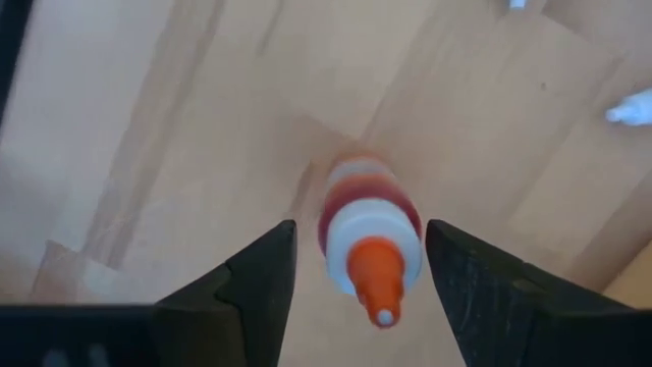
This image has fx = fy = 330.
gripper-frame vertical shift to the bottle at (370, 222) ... 1.1 centimetres up.
